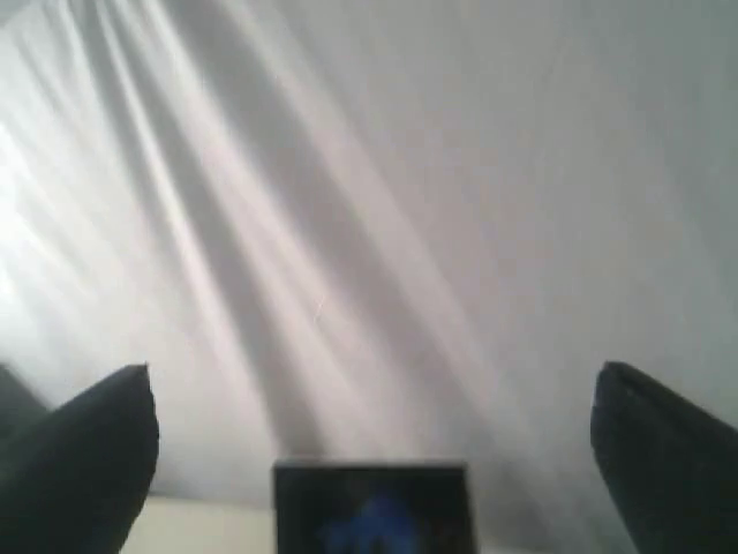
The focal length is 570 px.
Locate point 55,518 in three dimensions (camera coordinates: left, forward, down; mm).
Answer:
(46, 85, 40)

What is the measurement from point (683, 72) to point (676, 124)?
4.0 centimetres

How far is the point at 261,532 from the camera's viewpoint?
87.9 centimetres

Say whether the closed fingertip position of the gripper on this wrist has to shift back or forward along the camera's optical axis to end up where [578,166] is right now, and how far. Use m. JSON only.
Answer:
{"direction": "forward", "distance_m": 0.390}

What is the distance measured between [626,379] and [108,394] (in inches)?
3.69

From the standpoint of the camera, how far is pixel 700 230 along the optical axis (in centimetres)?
48.6

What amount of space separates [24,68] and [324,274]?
0.495 meters

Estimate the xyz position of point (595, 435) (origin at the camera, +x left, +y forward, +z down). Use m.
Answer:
(-0.047, 0.119, 0.038)

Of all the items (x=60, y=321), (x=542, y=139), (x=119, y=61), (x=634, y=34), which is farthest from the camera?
(x=60, y=321)

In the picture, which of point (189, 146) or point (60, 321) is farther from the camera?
point (60, 321)

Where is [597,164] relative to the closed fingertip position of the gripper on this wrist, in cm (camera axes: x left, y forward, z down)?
(-20.1, 38.2, -10.9)

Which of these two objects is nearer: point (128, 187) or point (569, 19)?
point (569, 19)

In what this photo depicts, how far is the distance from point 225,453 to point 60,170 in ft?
1.607

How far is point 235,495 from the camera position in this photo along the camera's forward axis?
0.938m

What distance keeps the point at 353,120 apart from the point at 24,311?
74.7 cm

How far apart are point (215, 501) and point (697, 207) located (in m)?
0.857

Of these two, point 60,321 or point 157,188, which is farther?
point 60,321

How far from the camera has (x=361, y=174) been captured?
0.610 m

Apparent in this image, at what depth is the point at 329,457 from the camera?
80.1 cm

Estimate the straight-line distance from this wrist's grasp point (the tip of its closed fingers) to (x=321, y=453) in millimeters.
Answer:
732

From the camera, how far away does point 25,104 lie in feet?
2.599

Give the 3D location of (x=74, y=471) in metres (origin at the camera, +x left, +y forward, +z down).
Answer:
(0.046, 0.090, 0.034)

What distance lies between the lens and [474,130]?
1.770 ft

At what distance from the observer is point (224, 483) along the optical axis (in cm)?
93.6

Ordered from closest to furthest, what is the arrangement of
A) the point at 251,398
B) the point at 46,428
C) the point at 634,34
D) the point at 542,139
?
the point at 46,428
the point at 634,34
the point at 542,139
the point at 251,398

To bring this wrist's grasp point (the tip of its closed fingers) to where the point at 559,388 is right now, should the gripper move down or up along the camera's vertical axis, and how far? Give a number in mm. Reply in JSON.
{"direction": "down", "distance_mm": 111}

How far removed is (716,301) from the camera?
1.649 ft
